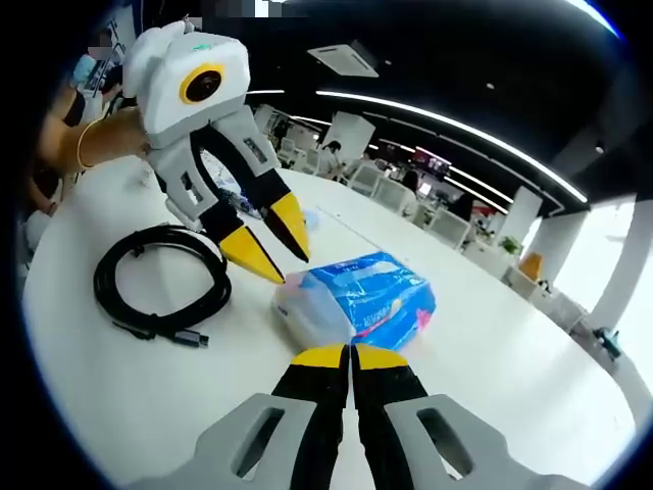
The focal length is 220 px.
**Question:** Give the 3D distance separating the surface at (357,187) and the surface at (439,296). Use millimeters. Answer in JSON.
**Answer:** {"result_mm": 2906}

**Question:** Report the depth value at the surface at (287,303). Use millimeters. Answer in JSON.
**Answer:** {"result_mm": 161}

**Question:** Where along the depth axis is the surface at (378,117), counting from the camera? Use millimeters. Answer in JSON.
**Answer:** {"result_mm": 4768}

